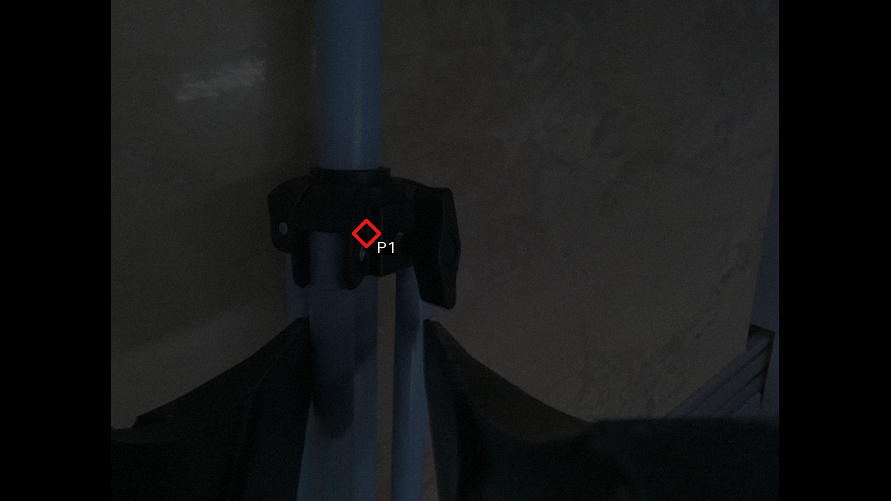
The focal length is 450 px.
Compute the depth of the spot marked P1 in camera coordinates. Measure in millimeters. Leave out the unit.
122

